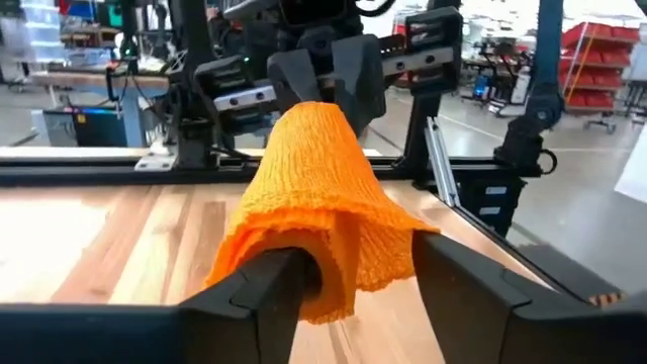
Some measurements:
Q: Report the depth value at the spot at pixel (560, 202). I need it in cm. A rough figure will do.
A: 252
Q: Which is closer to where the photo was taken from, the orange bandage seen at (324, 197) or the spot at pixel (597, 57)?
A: orange bandage seen at (324, 197)
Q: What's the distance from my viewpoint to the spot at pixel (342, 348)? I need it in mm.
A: 245
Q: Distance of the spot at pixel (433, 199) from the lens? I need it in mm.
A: 515
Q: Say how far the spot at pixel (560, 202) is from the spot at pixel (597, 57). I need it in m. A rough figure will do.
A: 3.28
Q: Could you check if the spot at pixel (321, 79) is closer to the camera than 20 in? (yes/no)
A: yes
